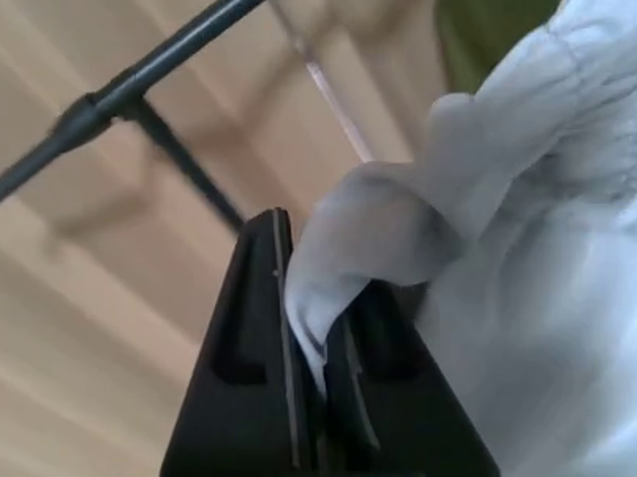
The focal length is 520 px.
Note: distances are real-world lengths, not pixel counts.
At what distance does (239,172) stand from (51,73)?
27.8 cm

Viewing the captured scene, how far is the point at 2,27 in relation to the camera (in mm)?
522

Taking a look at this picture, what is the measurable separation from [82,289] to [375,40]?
0.56 m

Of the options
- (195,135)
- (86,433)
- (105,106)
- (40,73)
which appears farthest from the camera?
(86,433)

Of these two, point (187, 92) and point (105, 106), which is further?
point (187, 92)

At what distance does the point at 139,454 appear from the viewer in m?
1.07

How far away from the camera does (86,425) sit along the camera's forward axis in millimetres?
967

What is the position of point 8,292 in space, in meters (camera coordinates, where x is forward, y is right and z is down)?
(0.757, -0.480, 0.084)

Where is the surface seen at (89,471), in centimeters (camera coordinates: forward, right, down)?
(106.6, -49.6, 50.6)

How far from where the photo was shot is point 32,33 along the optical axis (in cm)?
51.9

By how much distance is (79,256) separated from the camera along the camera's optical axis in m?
0.70

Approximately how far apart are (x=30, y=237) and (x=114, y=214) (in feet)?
0.40

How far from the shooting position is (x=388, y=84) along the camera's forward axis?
749 mm

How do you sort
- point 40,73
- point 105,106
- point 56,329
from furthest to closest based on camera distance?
1. point 56,329
2. point 40,73
3. point 105,106

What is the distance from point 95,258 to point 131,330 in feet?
0.62

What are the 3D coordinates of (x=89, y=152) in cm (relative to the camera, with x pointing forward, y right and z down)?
(66.9, -30.7, -11.5)

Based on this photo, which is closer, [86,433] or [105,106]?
[105,106]

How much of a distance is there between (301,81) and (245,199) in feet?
0.65

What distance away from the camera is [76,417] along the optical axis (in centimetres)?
94.6

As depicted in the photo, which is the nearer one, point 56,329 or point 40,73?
point 40,73

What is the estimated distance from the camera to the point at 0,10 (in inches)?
19.69

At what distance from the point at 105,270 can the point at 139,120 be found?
35.0cm

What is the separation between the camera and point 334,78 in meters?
0.64
